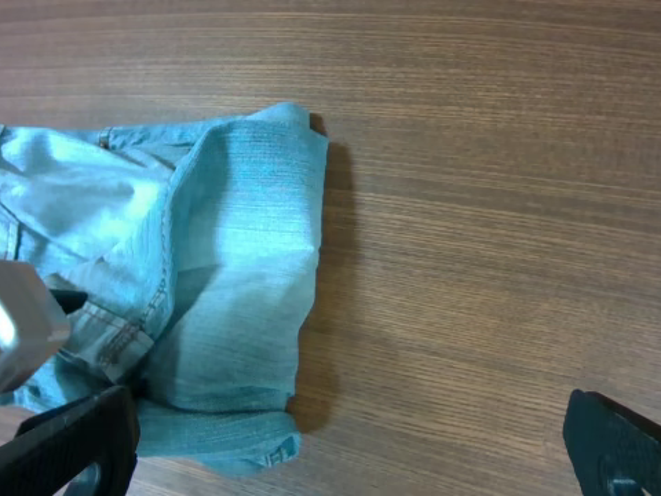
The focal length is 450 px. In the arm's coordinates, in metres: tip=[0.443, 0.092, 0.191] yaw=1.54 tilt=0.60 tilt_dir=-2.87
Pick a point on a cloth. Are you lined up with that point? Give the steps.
Cloth: pixel (159, 215)
Going straight down, the gripper lands at: (424, 342)
Error right in the image ~ -0.173 m
Error up in the image ~ 0.083 m
Image right, in the arm's axes = (cos(yaw), sin(yaw)) = (cos(1.54), sin(1.54)) = (0.031, 1.000)
Image up, in the arm's axes = (-sin(yaw), cos(yaw)) = (-1.000, 0.031)
Move = error right * image right + error up * image up = -0.173 * (0.031, 1.000) + 0.083 * (-1.000, 0.031) = (-0.088, -0.170) m
Goal = tip + move = (0.443, 0.092) + (-0.088, -0.170) = (0.355, -0.078) m
Length of the move = sqrt((-0.088)**2 + (-0.170)**2) = 0.191 m
Lined up (within 0.02 m)? 0.191 >= 0.02, so no
